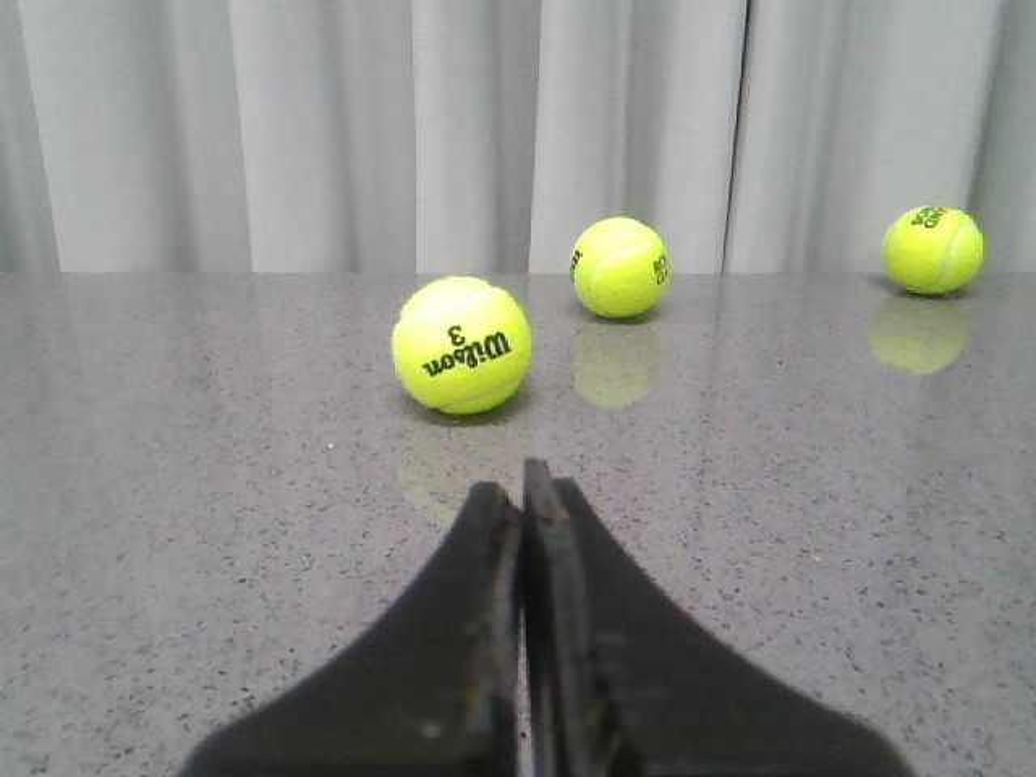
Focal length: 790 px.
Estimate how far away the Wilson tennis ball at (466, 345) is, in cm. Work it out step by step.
True span ~ 6.9 cm
Opposite edges: (392, 345), (531, 345)
Apparent span = 531 - 392 = 139 px
Distance = focal length * true span / apparent span = 790 * 6.9 / 139 = 39.2 cm
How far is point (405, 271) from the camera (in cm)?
68.9
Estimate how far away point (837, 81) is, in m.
0.64
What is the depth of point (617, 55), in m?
0.62
